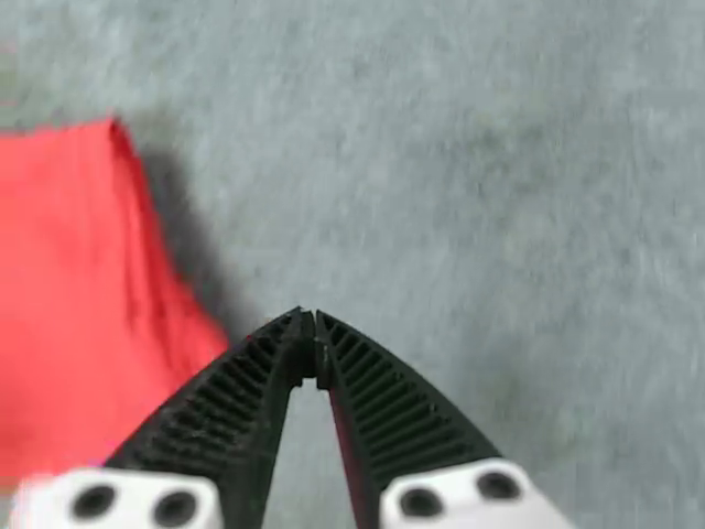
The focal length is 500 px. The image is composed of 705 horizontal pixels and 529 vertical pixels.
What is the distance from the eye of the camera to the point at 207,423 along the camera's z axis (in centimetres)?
9.1

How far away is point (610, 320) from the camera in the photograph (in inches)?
9.29

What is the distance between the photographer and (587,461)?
0.24 meters

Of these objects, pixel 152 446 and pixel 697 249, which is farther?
pixel 697 249

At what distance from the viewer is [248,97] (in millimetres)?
222

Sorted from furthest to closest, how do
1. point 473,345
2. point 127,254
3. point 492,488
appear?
point 473,345, point 127,254, point 492,488

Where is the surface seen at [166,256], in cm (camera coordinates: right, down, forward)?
(-7.5, 0.0, 21.0)

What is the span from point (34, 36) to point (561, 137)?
23.7 centimetres

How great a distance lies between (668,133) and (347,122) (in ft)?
0.48

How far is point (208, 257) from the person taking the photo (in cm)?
22.6

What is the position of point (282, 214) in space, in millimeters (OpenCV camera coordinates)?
(-29, -19, 226)

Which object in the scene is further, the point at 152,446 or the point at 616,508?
the point at 616,508

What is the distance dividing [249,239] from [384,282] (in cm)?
6.5

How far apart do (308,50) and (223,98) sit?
0.143 feet

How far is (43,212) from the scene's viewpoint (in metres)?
0.20

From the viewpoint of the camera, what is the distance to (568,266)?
0.765ft

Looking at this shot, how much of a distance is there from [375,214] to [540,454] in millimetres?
138

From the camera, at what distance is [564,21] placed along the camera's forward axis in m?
0.23

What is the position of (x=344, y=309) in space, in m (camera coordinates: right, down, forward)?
(-0.001, 0.024, 0.230)

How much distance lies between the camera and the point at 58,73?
0.22m

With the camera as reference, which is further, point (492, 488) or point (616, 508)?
point (616, 508)

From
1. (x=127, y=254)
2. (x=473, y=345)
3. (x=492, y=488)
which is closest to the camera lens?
(x=492, y=488)

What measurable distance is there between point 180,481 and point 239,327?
0.16 m
